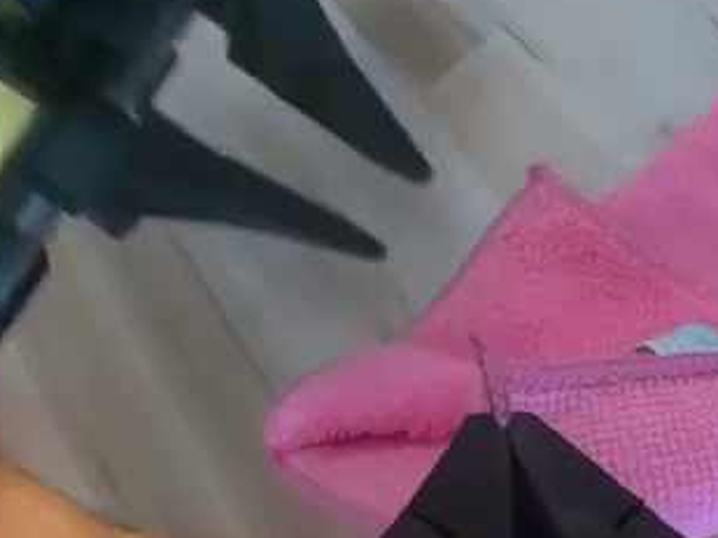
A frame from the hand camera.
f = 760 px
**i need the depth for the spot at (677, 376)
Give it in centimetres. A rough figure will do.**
18 cm.

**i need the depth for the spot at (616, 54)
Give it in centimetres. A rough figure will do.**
24 cm.

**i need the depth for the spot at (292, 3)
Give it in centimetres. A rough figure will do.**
20 cm.

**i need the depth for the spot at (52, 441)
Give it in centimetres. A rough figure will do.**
28 cm.

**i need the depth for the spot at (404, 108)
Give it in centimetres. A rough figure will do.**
27 cm.

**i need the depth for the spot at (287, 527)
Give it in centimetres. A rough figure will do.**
24 cm.

